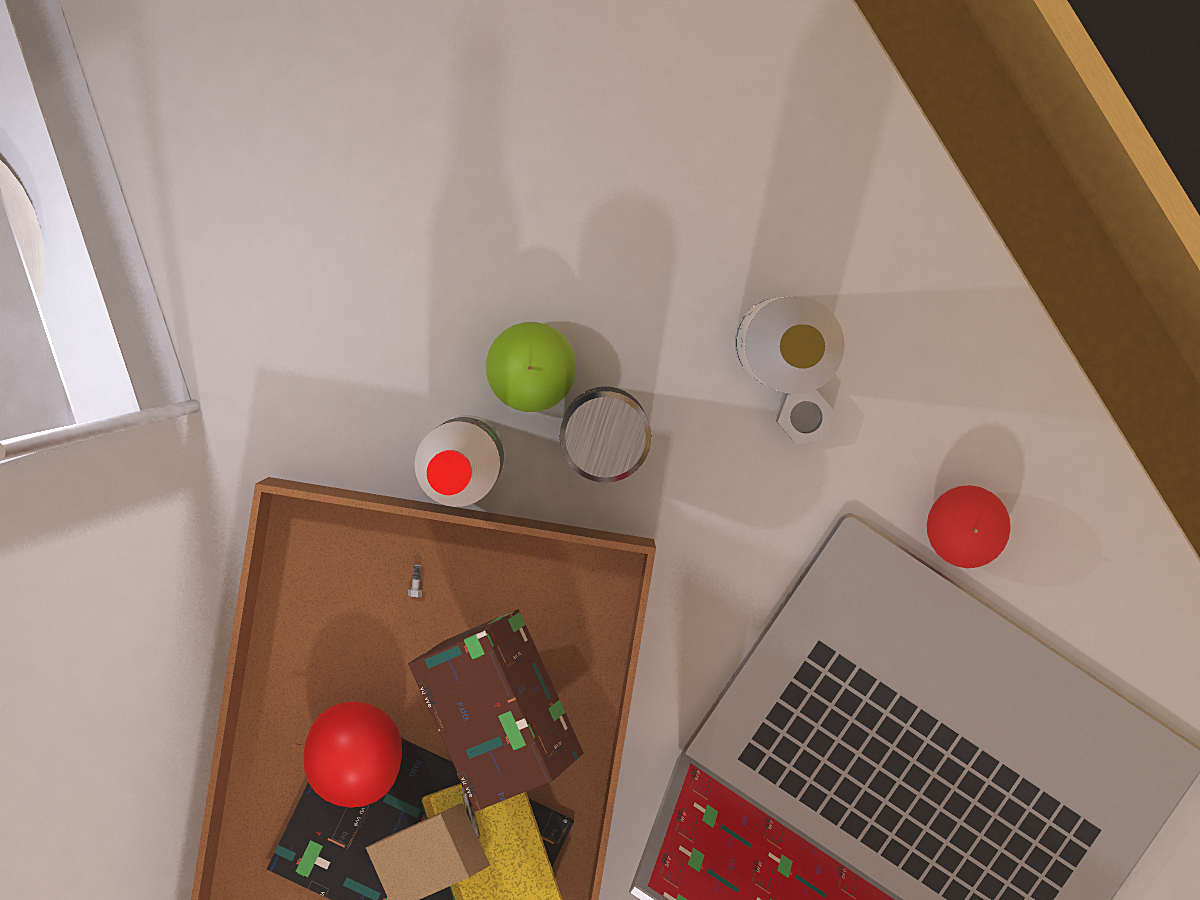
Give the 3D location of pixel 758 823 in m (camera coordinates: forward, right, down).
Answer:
(1.900, 0.120, 0.283)

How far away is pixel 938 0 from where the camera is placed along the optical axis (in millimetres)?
2085

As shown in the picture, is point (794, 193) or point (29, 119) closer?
point (29, 119)

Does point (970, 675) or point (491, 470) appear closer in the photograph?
point (491, 470)

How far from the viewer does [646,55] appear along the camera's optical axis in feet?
6.261

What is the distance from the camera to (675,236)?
6.286ft

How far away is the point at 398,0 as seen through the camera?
1.906 m

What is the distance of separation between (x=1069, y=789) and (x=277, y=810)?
0.610 m

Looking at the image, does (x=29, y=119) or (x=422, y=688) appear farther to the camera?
(x=422, y=688)

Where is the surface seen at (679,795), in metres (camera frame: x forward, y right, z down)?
(1.868, 0.059, 0.257)

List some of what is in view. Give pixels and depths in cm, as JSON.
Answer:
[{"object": "bottle", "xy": [790, 344], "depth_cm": 169.9}]

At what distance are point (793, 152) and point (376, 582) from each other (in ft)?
1.505

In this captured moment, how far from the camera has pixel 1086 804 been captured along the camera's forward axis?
1928 mm

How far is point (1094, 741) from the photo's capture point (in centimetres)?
192.5

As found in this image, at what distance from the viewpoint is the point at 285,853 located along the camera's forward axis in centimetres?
193.0

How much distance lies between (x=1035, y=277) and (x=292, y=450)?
2.794ft

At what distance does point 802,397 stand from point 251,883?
567 millimetres

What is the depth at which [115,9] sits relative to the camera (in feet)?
6.256
